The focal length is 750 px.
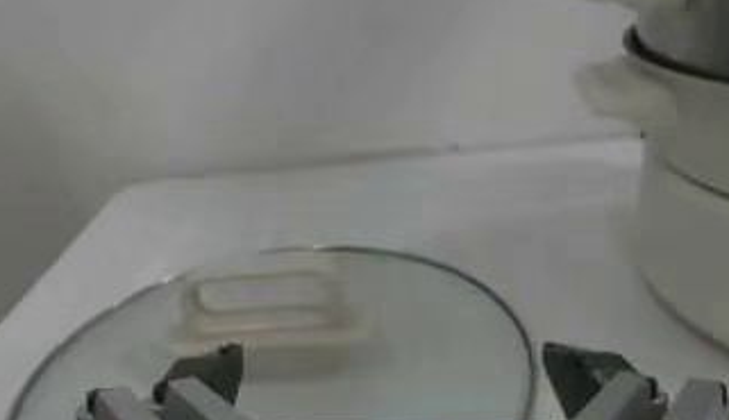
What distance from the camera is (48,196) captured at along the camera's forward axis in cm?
74.9

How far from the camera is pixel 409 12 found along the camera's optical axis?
0.67 meters

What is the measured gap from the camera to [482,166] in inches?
26.44

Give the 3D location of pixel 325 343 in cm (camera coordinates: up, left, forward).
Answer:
(-6.9, 2.0, 39.0)

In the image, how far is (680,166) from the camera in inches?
14.95

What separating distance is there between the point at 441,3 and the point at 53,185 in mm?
422

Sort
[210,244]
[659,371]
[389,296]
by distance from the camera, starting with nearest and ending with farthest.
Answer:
[659,371] → [389,296] → [210,244]

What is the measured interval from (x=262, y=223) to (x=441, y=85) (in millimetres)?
218

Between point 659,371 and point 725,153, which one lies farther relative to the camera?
point 659,371

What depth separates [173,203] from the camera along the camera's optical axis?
0.68m

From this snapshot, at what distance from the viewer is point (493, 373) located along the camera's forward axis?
39.5cm

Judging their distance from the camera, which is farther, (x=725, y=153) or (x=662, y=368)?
(x=662, y=368)

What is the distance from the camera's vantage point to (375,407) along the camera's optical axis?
37.8 cm

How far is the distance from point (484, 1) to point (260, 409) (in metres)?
0.43

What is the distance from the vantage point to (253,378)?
0.41 meters

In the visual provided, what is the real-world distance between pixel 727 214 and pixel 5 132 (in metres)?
0.65

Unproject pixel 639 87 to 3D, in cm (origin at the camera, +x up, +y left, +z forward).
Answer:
(6.3, -14.0, 37.9)
